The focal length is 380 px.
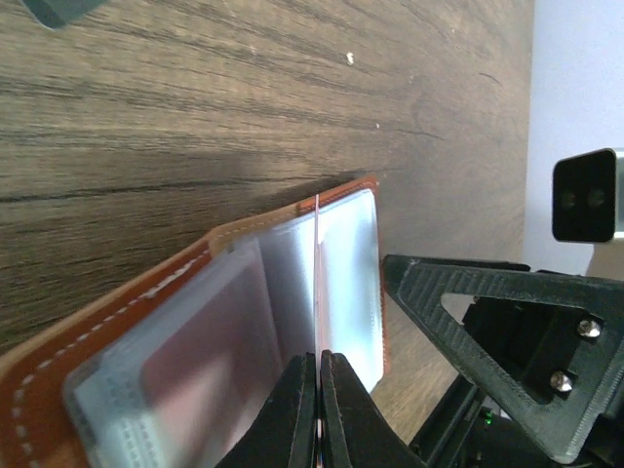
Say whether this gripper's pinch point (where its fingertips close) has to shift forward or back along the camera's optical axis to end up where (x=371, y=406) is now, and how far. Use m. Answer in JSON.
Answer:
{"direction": "back", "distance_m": 0.030}

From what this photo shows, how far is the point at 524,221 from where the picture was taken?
0.521 m

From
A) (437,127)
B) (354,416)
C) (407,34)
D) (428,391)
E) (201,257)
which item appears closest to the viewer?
(354,416)

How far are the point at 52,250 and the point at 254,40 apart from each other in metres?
0.084

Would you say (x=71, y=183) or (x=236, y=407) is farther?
(x=236, y=407)

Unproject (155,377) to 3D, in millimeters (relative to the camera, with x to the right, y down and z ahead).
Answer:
(-37, 32, 88)

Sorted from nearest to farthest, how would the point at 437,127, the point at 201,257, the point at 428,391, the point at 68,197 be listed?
the point at 68,197, the point at 201,257, the point at 437,127, the point at 428,391

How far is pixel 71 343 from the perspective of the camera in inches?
3.15

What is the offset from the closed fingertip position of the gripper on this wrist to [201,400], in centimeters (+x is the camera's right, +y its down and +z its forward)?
(-3.0, 0.8, 0.4)

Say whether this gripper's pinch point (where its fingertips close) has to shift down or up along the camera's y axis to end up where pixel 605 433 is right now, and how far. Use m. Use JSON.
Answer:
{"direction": "down", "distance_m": 0.037}

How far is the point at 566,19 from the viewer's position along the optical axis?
500mm

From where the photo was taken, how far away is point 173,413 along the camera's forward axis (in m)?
0.092

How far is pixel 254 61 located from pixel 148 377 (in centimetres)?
9.5

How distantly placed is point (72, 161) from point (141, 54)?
31 millimetres

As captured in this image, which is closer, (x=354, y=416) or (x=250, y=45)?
(x=354, y=416)

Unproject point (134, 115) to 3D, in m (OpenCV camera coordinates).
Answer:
(-0.044, -0.029, 0.091)

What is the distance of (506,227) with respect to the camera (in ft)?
1.423

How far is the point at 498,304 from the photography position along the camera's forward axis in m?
0.196

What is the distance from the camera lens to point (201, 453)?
101mm

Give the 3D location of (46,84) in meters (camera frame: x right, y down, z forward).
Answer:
(-0.055, -0.031, 0.076)

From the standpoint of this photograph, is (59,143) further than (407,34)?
No

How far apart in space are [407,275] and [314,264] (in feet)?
0.119

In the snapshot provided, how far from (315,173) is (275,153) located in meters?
0.023

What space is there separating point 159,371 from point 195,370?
0.011 meters

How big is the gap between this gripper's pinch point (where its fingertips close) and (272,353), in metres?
0.032

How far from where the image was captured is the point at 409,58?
0.207m

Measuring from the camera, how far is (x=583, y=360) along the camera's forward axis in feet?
0.427
